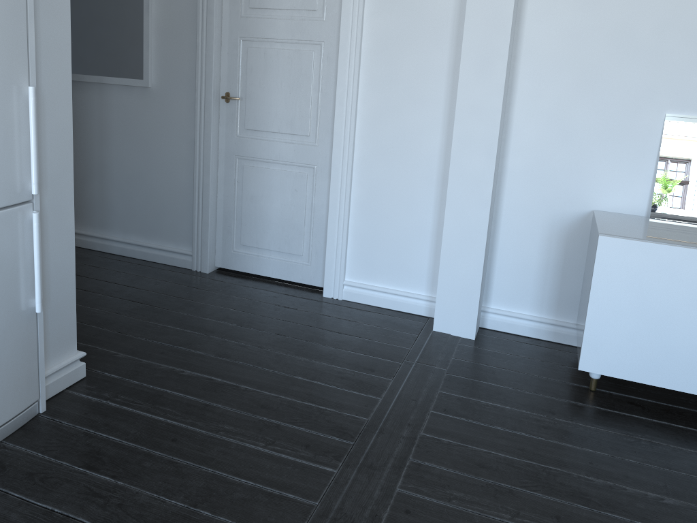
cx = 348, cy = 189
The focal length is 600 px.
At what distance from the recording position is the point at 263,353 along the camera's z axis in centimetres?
283

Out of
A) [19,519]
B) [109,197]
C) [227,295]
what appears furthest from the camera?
[109,197]

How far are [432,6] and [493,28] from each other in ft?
1.38

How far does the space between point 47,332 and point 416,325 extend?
5.97 ft

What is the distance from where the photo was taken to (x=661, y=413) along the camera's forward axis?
2.55 metres

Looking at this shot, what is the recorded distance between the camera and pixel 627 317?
8.27 ft

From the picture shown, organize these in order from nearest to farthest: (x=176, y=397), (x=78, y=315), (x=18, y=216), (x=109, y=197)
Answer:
(x=18, y=216) → (x=176, y=397) → (x=78, y=315) → (x=109, y=197)

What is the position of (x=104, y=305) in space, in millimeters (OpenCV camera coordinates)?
(-1322, 625, 3247)

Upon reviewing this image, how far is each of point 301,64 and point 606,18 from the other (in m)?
1.64

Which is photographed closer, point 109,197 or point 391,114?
point 391,114

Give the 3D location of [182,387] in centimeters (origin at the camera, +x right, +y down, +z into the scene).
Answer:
(-69, 82, 248)

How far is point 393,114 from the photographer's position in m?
3.30

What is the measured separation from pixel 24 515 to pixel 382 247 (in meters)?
2.14

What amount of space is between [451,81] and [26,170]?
80.9 inches

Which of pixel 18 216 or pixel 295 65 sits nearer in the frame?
pixel 18 216

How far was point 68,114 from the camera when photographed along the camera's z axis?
2269 millimetres

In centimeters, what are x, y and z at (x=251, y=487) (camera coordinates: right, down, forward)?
(-31, 96, 193)

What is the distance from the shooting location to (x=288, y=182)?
11.9 feet

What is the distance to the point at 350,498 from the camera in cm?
190

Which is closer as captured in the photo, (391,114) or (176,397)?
(176,397)

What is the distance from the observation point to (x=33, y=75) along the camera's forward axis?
2011mm

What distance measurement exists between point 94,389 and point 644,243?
91.3 inches

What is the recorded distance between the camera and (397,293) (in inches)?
135
